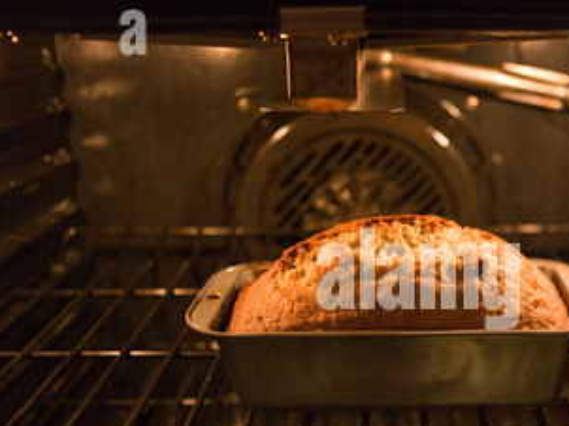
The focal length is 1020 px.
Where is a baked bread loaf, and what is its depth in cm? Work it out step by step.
Location: (390, 276)
Edge pixels: (240, 291), (549, 279)
Span in the image = sqrt((549 - 240)^2 + (291 - 279)^2) = 309 px
Real span: about 19.8 cm
Depth = focal length * real span / span in the image = 1020 * 19.8 / 309 = 65.4 cm
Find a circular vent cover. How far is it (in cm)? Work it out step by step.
Location: (349, 172)
Edge pixels: (236, 180), (468, 166)
Span in the image = sqrt((468 - 236)^2 + (180 - 166)^2) = 232 px
Real span: about 20.4 cm
Depth = focal length * real span / span in the image = 1020 * 20.4 / 232 = 89.7 cm
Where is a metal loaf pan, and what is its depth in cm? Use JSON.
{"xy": [394, 357], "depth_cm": 62.7}
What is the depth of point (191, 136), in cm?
91.8
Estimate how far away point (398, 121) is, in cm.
87.7
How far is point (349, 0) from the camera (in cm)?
52.4
